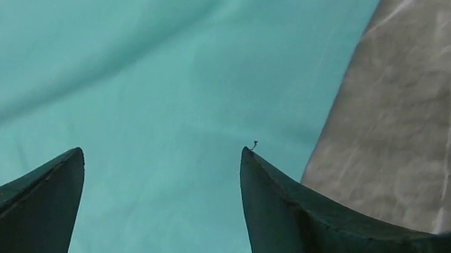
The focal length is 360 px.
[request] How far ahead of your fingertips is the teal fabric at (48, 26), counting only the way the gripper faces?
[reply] 11.8 cm
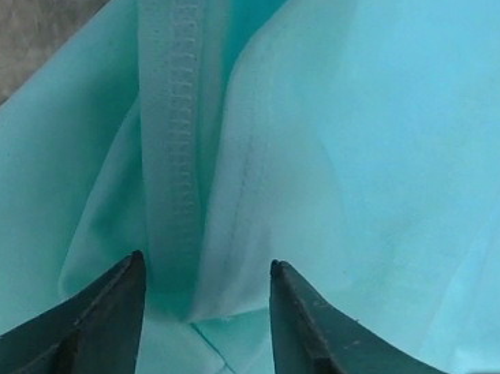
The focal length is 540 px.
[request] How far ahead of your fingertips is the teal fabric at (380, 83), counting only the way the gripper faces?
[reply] 8.0 cm
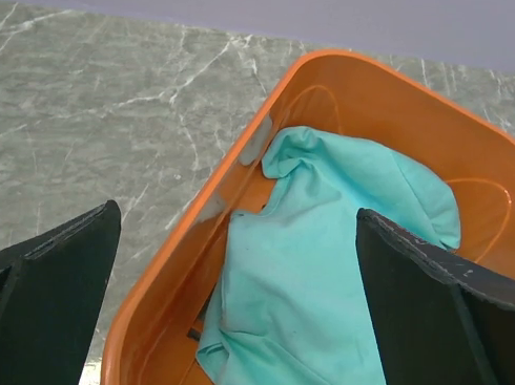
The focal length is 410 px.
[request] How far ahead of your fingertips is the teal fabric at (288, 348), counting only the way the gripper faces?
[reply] 1.5 cm
